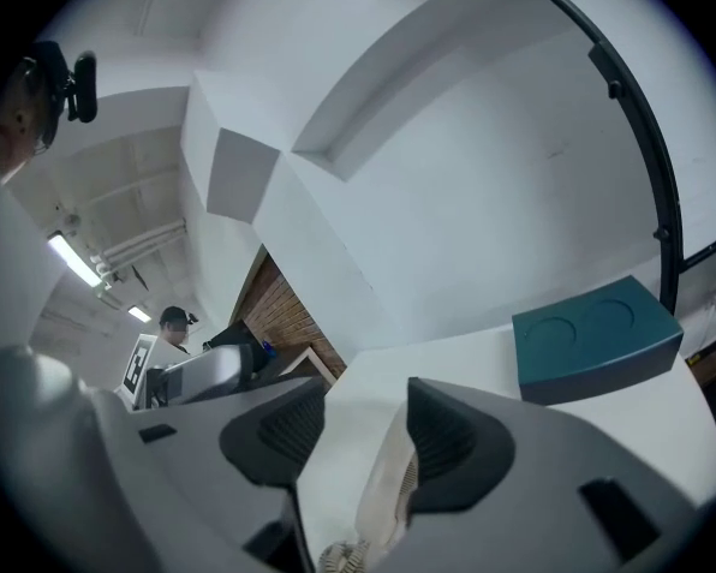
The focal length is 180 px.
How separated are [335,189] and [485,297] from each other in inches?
23.63

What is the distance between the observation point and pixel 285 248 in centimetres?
65.0

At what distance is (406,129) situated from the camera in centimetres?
40.2

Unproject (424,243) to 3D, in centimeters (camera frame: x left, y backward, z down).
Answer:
(-20.7, -53.7, -13.6)

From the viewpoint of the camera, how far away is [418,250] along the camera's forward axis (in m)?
0.559

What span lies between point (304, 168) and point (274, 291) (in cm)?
101.1

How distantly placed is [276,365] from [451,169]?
1.570 metres

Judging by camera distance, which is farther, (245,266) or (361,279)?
(245,266)

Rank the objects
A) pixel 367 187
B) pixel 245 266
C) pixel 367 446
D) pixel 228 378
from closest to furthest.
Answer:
pixel 228 378 < pixel 367 446 < pixel 367 187 < pixel 245 266

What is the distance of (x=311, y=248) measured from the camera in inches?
22.43

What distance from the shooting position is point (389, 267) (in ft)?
2.110

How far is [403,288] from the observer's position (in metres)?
0.654

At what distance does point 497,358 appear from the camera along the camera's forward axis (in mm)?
282

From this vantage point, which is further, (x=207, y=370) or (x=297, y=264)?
(x=297, y=264)

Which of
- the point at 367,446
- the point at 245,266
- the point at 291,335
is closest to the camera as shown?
the point at 367,446

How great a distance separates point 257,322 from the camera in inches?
74.83

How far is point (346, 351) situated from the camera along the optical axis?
0.733m

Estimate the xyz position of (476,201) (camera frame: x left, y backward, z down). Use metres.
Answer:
(-0.312, -0.404, -0.229)

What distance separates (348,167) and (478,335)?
2.081 ft

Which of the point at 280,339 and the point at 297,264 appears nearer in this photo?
the point at 297,264

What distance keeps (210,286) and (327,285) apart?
2.264 m

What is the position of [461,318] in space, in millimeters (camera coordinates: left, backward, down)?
(-364, -576, 113)

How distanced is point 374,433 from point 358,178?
70.8cm
